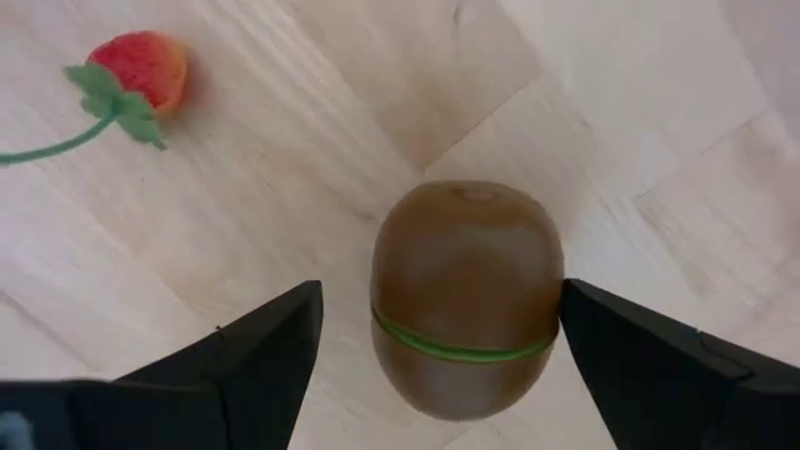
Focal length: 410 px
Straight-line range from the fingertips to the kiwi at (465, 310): 0.8 cm.
